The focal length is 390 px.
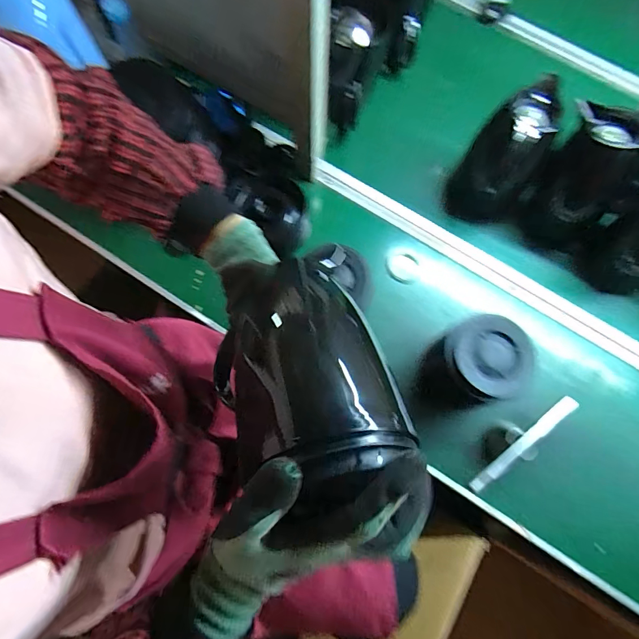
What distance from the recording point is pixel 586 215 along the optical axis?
0.645 metres

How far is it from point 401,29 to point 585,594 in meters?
0.962

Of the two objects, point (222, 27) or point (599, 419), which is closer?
point (222, 27)

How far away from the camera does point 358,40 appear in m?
0.627

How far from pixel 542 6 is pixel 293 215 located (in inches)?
30.43

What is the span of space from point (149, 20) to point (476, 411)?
802 mm

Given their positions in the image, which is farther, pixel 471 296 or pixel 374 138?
pixel 374 138

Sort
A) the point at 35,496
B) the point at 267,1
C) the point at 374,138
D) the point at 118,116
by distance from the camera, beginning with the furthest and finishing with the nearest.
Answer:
the point at 374,138 > the point at 267,1 > the point at 118,116 > the point at 35,496

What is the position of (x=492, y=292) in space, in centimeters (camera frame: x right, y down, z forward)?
(29.4, -4.7, 66.6)

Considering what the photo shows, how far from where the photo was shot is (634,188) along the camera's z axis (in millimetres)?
582

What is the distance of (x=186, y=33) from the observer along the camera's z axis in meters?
0.598

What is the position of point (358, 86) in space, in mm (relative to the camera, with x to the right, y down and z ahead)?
(64, -386, 648)

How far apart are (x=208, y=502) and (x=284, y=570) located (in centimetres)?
23.5

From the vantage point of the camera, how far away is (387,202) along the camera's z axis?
0.707 meters

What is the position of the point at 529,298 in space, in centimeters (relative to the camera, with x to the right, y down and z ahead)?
(35.3, -3.5, 65.9)

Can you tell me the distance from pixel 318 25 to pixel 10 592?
60.6cm

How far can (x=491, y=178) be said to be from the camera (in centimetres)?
66.9

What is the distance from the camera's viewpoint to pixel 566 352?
0.638 m

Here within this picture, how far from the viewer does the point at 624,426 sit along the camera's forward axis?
0.622 m

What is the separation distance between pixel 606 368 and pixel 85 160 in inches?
30.02

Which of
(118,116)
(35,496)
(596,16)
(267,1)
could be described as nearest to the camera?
(35,496)

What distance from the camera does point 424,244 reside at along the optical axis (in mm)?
696

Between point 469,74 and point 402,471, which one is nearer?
point 402,471
